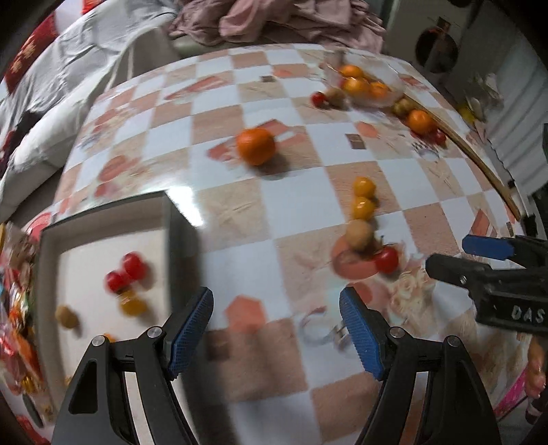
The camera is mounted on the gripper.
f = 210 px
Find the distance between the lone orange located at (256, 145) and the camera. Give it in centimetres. about 17.0cm
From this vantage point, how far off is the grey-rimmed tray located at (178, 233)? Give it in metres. about 0.158m
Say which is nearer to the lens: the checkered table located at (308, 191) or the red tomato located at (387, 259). the red tomato
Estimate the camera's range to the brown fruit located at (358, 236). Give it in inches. about 6.0in
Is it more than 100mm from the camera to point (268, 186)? yep
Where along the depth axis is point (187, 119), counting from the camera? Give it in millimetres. about 226mm
